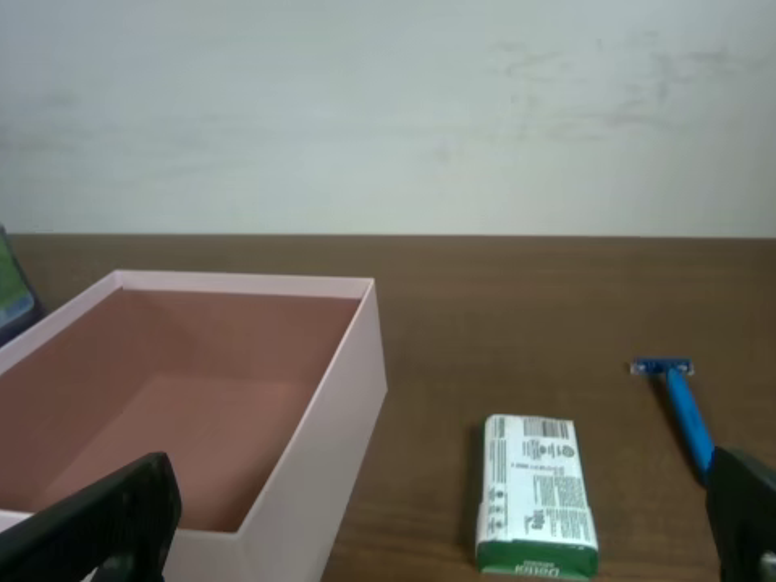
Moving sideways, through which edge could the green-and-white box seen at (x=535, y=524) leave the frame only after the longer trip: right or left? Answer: Left
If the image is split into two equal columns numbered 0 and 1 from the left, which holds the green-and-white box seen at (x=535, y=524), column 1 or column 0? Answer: Column 1
